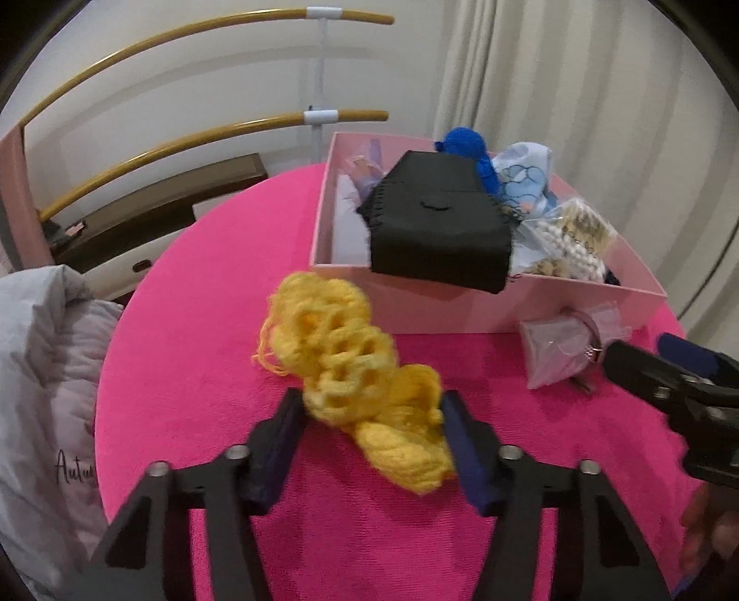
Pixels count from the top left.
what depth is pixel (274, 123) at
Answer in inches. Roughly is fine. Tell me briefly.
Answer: The z-distance from the camera to pixel (274, 123) is 33 in.
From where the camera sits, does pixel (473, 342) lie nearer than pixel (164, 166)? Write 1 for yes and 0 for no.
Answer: 1
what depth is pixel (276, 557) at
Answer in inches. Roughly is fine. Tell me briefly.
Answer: The scene depth at pixel (276, 557) is 3 in.
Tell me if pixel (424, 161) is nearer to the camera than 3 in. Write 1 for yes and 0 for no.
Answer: 0
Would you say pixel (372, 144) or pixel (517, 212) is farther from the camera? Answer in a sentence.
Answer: Seen from the camera, of pixel (372, 144) and pixel (517, 212) the further one is pixel (372, 144).
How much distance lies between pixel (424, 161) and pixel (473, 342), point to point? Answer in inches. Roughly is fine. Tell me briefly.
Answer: distance from pixel (424, 161) to pixel (473, 342) is roughly 4 in
